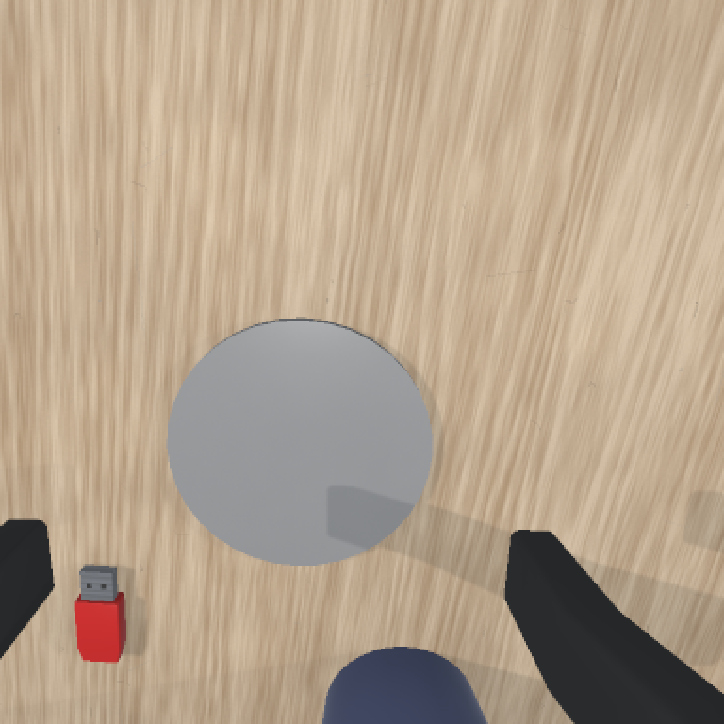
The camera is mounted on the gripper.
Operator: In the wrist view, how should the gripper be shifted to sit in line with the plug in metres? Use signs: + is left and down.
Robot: (+0.071, +0.065)
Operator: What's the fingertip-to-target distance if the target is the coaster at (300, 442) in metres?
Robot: 0.063
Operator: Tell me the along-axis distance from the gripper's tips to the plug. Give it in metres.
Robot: 0.061
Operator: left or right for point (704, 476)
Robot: right
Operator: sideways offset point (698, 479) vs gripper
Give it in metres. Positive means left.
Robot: -0.139
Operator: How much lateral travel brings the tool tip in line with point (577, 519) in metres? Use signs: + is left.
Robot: -0.100
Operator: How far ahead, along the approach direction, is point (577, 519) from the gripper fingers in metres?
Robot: 0.068
